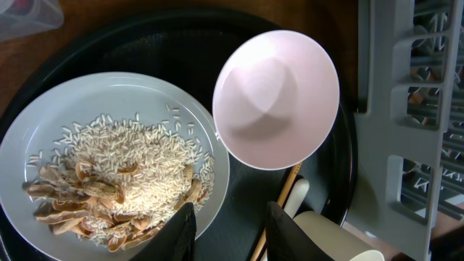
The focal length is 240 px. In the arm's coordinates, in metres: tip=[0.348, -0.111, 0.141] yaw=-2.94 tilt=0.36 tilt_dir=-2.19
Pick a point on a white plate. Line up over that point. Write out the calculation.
White plate: at (119, 94)
Spot straight below the gripper: (191, 135)
Offset right in the picture ≈ -0.061 m
Offset up in the picture ≈ 0.040 m
Picture right, in the arm's axes = (cos(yaw), sin(yaw)) = (cos(-2.94), sin(-2.94)) = (-0.980, -0.200)
Picture up, in the arm's axes = (-sin(yaw), cos(yaw)) = (0.200, -0.980)
Move = offset right * picture right + offset up * picture up = -0.061 * (-0.980, -0.200) + 0.040 * (0.200, -0.980) = (0.068, -0.027) m
Target = tip + move = (0.348, -0.111) + (0.068, -0.027) = (0.416, -0.138) m
Distance to move = sqrt(0.068^2 + (-0.027)^2) = 0.073 m
Already lined up (within 0.02 m)? 0.073 >= 0.02, so no
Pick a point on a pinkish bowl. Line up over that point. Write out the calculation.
Pinkish bowl: at (276, 97)
Spot straight below the gripper: (191, 135)
Offset right in the picture ≈ 0.089 m
Offset up in the picture ≈ 0.036 m
Picture right, in the arm's axes = (cos(yaw), sin(yaw)) = (cos(-2.94), sin(-2.94)) = (-0.980, -0.200)
Picture up, in the arm's axes = (-sin(yaw), cos(yaw)) = (0.200, -0.980)
Move = offset right * picture right + offset up * picture up = 0.089 * (-0.980, -0.200) + 0.036 * (0.200, -0.980) = (-0.080, -0.053) m
Target = tip + move = (0.348, -0.111) + (-0.080, -0.053) = (0.268, -0.164) m
Distance to move = sqrt((-0.080)^2 + (-0.053)^2) = 0.096 m
Already lined up (within 0.02 m)? 0.096 >= 0.02, so no
